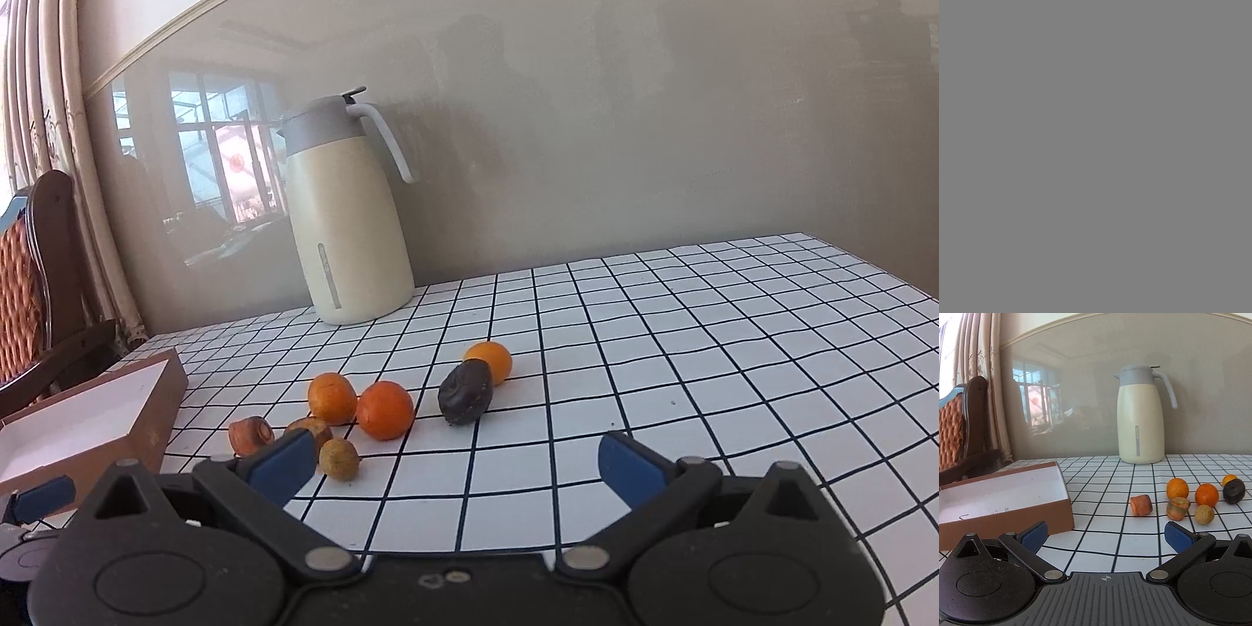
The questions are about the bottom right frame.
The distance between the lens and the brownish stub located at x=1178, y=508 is 8 inches.
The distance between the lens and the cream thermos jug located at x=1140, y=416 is 17 inches.
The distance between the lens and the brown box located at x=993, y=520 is 8 inches.
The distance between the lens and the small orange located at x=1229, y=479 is 10 inches.
